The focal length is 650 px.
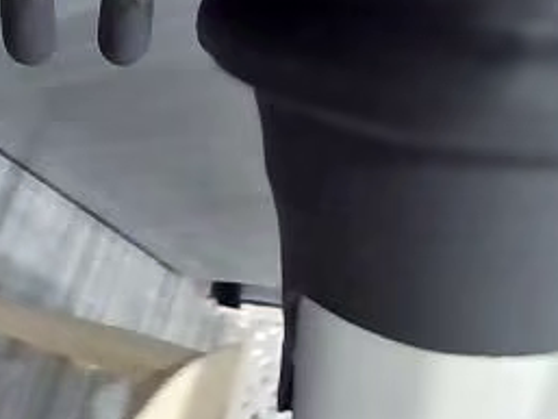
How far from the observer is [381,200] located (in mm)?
65

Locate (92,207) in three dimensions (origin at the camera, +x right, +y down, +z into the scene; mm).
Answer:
(-229, -1, 775)

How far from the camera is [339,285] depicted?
7.6cm

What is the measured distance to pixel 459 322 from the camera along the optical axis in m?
0.074

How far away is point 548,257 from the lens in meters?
0.067

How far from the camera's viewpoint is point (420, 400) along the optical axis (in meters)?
0.085

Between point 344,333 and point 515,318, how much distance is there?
18 millimetres

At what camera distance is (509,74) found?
0.054 metres

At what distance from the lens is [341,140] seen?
0.063 meters

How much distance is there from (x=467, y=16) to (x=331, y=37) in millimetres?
11

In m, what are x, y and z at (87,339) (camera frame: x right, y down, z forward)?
(-0.121, 0.083, 0.407)

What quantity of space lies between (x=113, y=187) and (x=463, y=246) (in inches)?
26.40

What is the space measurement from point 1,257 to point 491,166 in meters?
0.714

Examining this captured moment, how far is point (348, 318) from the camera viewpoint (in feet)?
0.259

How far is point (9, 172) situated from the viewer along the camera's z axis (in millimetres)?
697

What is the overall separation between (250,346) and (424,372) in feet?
0.839

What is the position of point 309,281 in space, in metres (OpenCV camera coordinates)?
(0.003, 0.008, 0.079)
